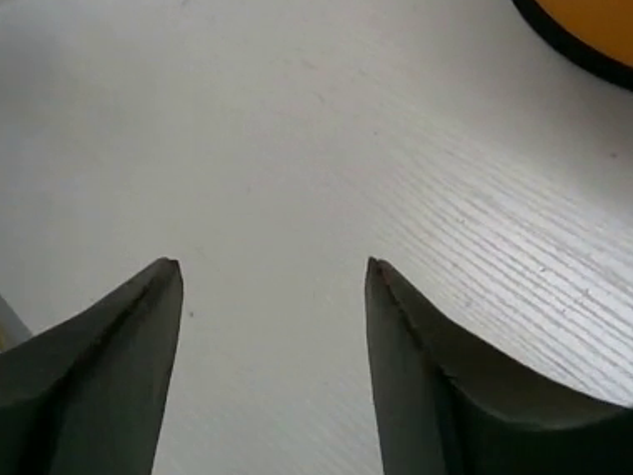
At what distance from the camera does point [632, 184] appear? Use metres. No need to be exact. 0.28m
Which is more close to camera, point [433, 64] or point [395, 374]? point [395, 374]
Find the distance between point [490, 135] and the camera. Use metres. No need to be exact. 0.31m
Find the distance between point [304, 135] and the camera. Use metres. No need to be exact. 0.34m
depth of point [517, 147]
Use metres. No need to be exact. 0.31m
